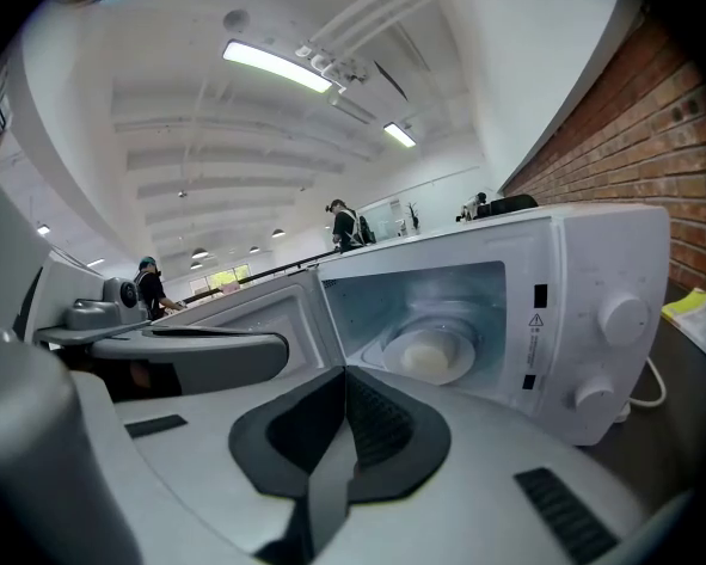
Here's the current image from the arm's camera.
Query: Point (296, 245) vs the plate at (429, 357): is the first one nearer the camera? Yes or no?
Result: No.
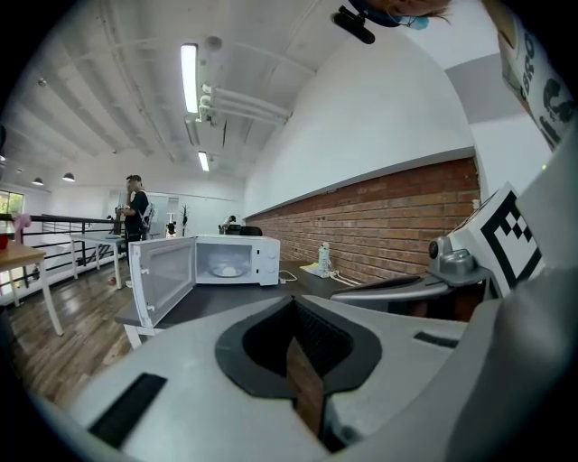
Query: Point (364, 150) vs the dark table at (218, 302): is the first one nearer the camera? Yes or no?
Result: No.
